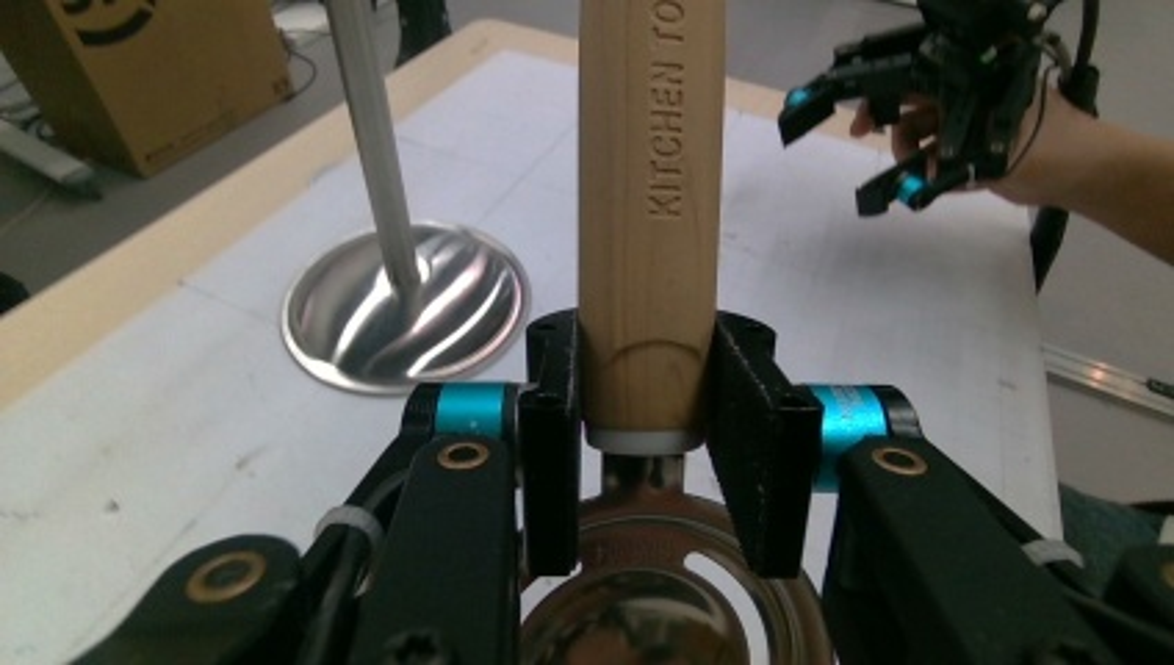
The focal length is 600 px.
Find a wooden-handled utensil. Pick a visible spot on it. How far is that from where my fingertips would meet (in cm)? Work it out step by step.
Where the fingertips would meet: at (638, 372), depth ~ 11.4 cm
Wooden-handled utensil: at (649, 209), depth ~ 8.8 cm
Ahead = object depth - fingertip depth = 8.8 - 11.4 = -2.6 cm
Right of the fingertips ~ -0.1 cm
Down from the fingertips ~ -2.6 cm
Straight-line distance = sqrt(ahead**2 + right**2 + down**2) = sqrt((-2.6)**2 + (-0.1)**2 + (-2.6)**2) = 3.7 cm
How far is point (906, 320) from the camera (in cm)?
38.9
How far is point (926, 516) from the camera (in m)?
0.059
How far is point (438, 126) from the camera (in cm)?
50.9
